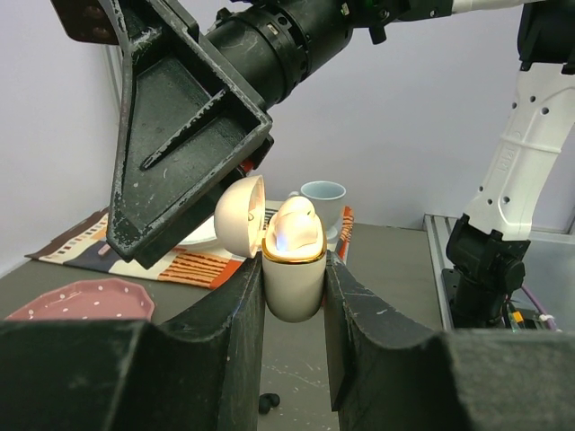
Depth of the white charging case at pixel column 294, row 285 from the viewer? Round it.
about 0.11 m
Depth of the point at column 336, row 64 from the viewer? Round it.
about 0.69 m
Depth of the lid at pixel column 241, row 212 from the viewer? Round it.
about 0.11 m
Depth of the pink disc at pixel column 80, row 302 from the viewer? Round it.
about 0.51 m
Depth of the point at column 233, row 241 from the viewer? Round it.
about 0.12 m
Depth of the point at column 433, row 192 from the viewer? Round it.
about 0.77 m
